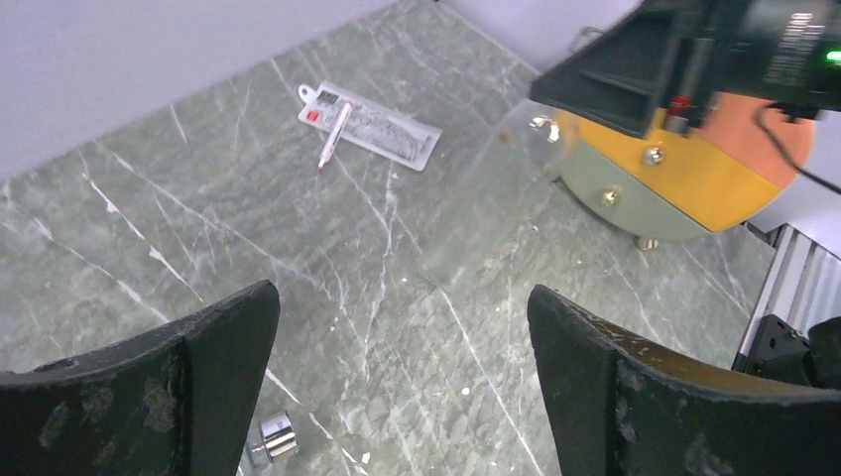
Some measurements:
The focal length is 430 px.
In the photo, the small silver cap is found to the left of the gripper.
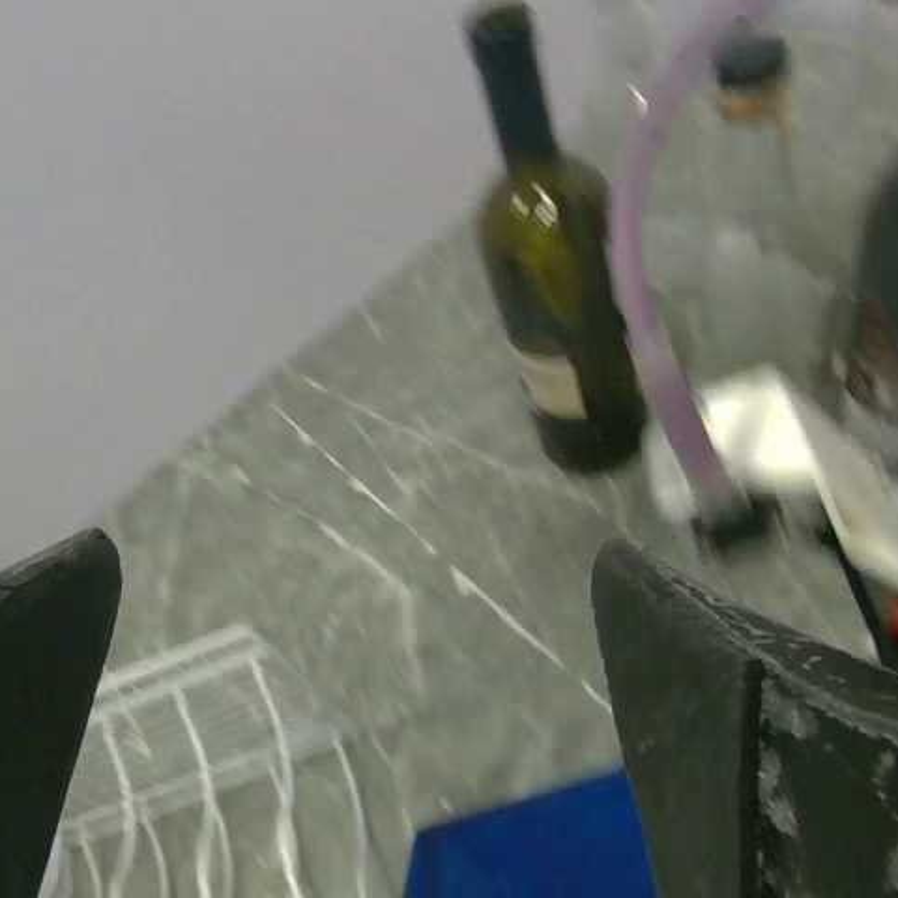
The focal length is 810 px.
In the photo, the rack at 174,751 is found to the left of the gripper.
